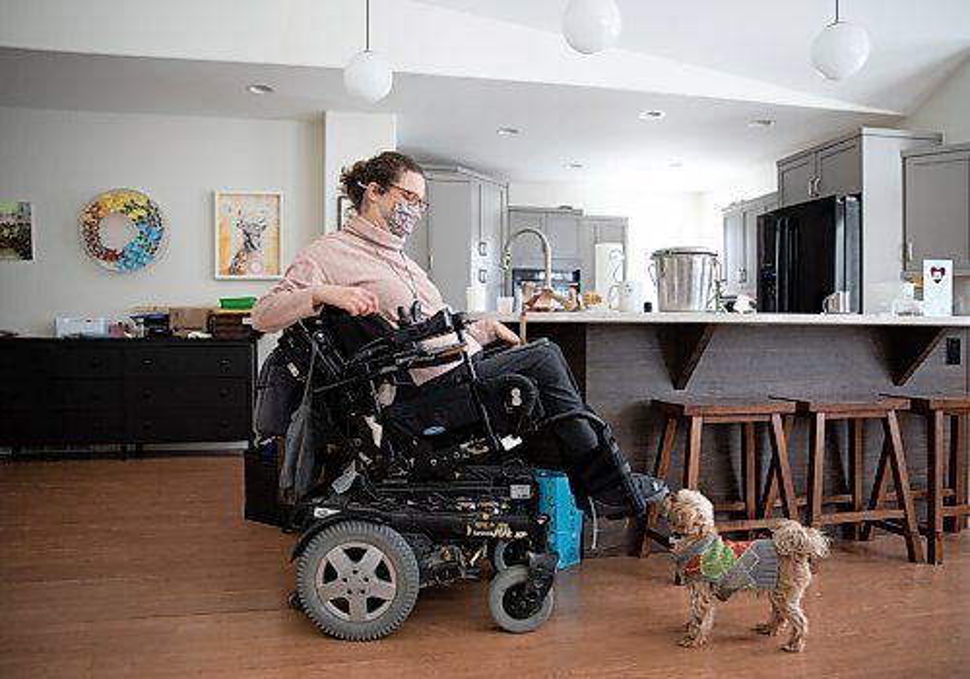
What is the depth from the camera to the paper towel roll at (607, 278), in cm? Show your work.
Opposite edges: (609, 242), (609, 306)
True size across the view ≈ 25.5 cm
Size in pixels = 306 - 242 = 64 px
Focal length ≈ 880 px
Depth = focal length * true size / size in pixels = 880 * 25.5 / 64 = 350.6 cm
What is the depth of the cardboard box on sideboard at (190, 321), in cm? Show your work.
Opposite edges: (168, 311), (212, 311)
True size across the view ≈ 29.5 cm
Size in pixels = 212 - 168 = 44 px
Depth = focal length * true size / size in pixels = 880 * 29.5 / 44 = 590.0 cm
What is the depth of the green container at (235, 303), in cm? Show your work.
Opposite edges: (219, 303), (255, 302)
True size across the view ≈ 24.1 cm
Size in pixels = sqrt((255 - 219)^2 + (303 - 302)^2) = 36 px
Depth = focal length * true size / size in pixels = 880 * 24.1 / 36 = 589.1 cm
